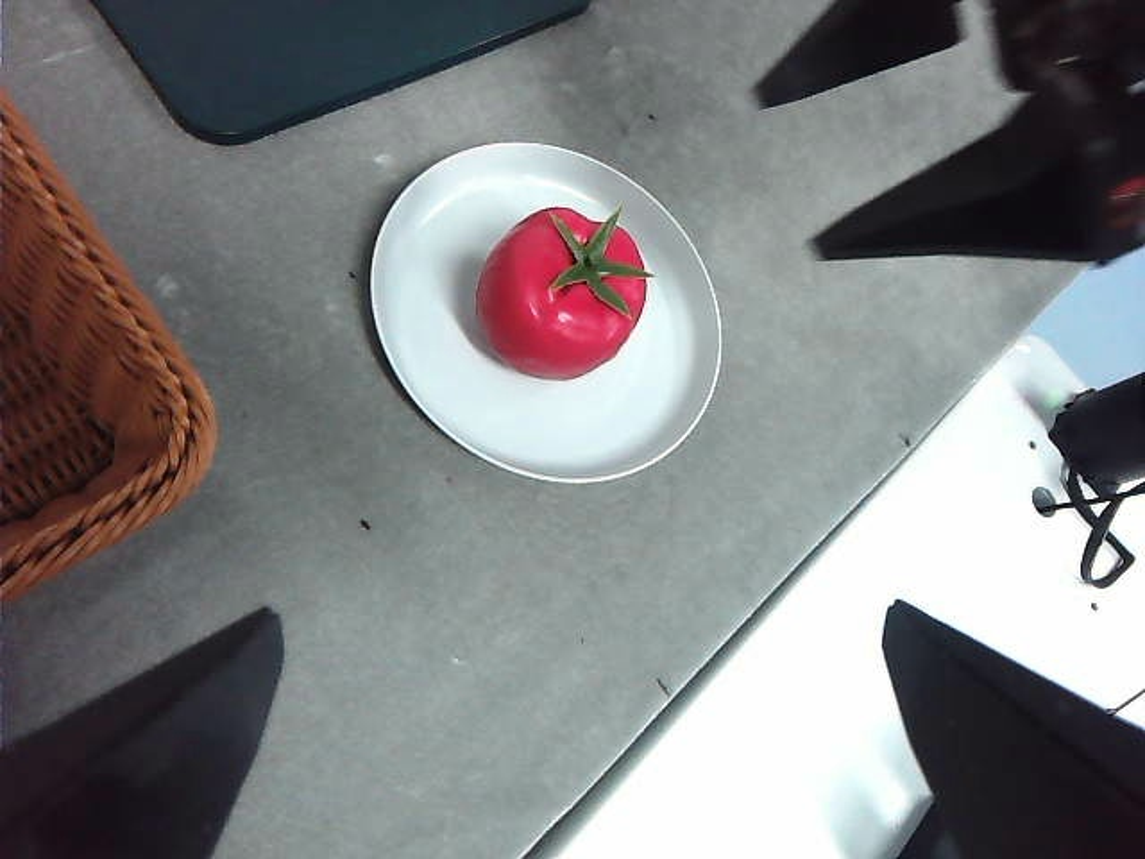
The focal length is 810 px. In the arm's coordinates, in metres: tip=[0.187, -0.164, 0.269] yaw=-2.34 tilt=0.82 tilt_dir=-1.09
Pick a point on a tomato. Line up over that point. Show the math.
Tomato: pixel (559, 296)
Spot straight below the gripper: (402, 730)
Offset right in the image ≈ 0.045 m
Offset up in the image ≈ 0.174 m
Image right, in the arm's axes = (cos(yaw), sin(yaw)) = (cos(-2.34), sin(-2.34)) = (-0.696, -0.718)
Image up, in the arm's axes = (-sin(yaw), cos(yaw)) = (0.718, -0.696)
Move = offset right × image right + offset up × image up = 0.045 × (-0.696, -0.718) + 0.174 × (0.718, -0.696) = (0.094, -0.153) m
New position = tip + move = (0.187, -0.164) + (0.094, -0.153) = (0.281, -0.317) m
Length of the move = √(0.094² + (-0.153)²) = 0.180 m
Lined up before the move (within 0.02 m)? 0.180 ≥ 0.02, so no
